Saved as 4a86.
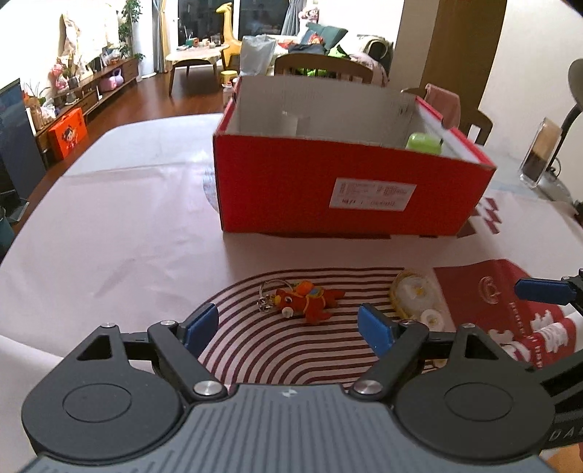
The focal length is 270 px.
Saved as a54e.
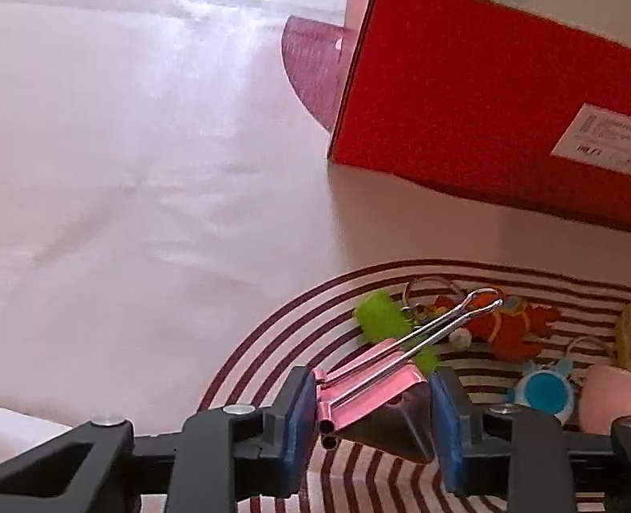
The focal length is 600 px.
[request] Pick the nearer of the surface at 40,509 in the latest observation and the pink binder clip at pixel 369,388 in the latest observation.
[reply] The surface at 40,509 in the latest observation.
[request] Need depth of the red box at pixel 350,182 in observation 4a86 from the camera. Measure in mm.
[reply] 226 mm.
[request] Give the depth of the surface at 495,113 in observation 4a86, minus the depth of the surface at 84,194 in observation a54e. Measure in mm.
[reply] 566 mm.
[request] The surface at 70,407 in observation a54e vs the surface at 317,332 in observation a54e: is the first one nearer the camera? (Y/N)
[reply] Y.
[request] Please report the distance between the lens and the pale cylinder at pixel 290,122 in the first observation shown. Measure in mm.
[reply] 329 mm.
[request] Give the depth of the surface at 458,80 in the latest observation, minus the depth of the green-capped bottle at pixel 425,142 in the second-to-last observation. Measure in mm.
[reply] -47 mm.
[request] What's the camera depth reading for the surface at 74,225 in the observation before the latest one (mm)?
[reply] 258 mm.
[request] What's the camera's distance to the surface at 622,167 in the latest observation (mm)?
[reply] 265 mm.
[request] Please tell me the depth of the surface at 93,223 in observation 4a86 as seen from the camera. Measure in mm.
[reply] 263 mm.
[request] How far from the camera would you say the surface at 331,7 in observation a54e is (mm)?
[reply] 374 mm.
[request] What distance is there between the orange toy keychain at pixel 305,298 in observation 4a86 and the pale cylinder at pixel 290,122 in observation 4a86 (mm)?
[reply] 232 mm.
